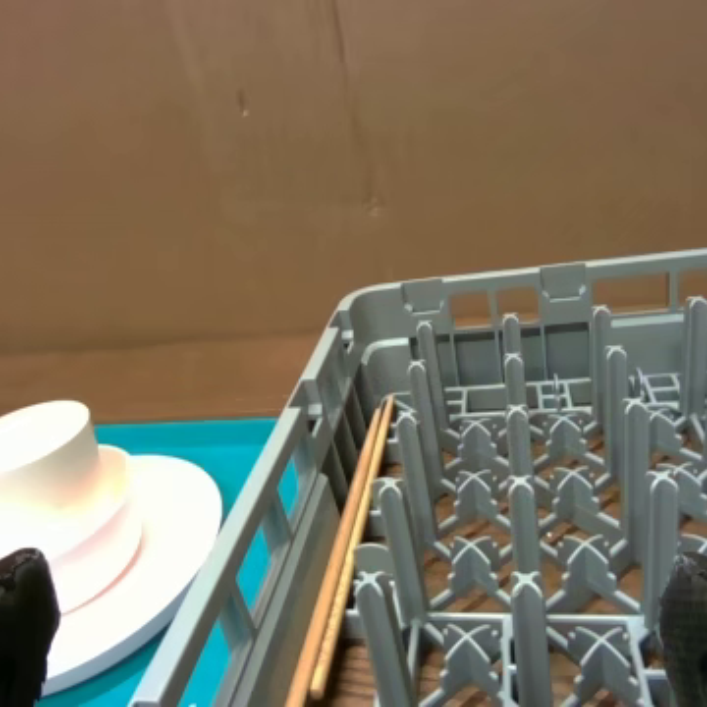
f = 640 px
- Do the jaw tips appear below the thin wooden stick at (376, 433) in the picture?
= yes
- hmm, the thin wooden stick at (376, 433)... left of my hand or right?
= right
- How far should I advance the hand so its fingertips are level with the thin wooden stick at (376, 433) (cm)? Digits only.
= 29.6
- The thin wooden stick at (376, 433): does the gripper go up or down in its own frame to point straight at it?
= down
